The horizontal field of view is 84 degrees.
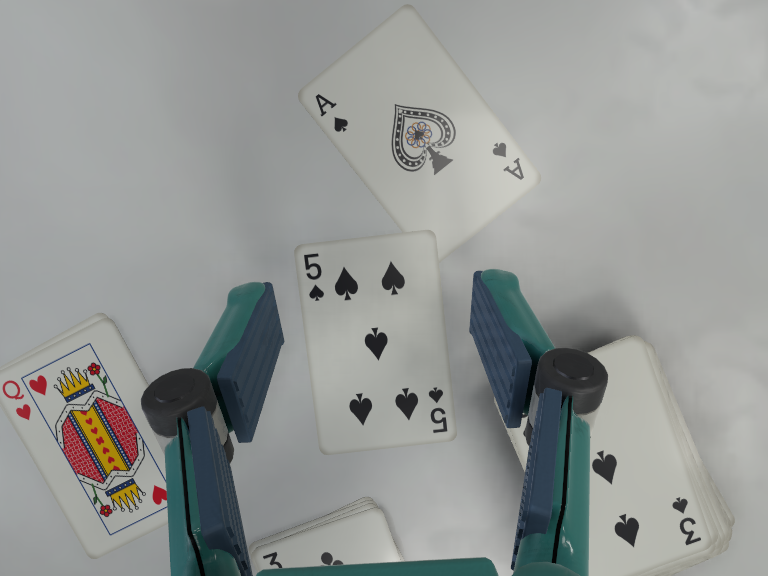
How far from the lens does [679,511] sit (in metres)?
0.164

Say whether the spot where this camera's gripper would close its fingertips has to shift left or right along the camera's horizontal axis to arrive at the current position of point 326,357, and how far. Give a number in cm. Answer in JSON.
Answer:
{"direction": "left", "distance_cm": 2.1}

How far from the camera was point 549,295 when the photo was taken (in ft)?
0.579

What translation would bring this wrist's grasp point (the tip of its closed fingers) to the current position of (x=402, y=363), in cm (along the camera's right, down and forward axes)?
(1.0, 1.9, 4.2)

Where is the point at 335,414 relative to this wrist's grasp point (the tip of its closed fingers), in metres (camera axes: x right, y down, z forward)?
(-0.017, 0.041, 0.043)

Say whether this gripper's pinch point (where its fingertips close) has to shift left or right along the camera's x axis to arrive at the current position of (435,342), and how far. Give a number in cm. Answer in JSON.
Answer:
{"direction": "right", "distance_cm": 2.4}

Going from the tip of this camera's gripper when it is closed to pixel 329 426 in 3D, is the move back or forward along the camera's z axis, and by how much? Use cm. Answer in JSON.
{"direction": "forward", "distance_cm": 4.3}

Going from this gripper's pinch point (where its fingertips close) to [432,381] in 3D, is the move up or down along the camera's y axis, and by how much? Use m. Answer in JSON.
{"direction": "down", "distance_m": 0.027}

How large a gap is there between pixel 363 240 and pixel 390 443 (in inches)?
3.35

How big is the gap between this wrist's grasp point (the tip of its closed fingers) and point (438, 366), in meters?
0.053

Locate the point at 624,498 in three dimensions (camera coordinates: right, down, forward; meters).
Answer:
(0.092, 0.080, 0.164)

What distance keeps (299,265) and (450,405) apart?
0.279 feet

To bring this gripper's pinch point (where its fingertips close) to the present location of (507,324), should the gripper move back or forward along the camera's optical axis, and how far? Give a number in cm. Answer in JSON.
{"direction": "back", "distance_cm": 2.3}

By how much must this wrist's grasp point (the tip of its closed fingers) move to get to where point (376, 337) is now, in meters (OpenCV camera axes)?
(0.000, 0.009, 0.041)

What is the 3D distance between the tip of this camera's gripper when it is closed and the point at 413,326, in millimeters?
43

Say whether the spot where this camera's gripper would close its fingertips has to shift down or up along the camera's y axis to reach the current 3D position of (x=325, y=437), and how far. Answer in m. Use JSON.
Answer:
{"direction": "down", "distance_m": 0.051}

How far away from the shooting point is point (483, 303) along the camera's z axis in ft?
0.416

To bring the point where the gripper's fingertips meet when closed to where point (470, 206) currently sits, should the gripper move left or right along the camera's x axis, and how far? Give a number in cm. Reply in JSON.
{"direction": "right", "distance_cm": 3.8}

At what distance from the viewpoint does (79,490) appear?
180mm

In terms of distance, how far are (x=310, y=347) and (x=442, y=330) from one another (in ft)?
0.180
